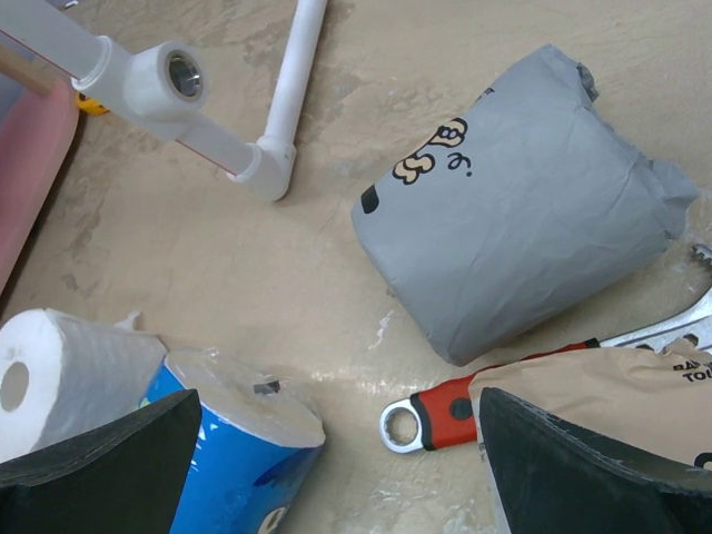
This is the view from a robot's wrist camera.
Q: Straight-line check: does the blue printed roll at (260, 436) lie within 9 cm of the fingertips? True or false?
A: False
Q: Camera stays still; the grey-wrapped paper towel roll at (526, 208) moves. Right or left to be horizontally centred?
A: left
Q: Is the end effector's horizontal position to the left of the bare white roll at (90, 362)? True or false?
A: False
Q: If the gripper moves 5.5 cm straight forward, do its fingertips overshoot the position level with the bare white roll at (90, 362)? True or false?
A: False
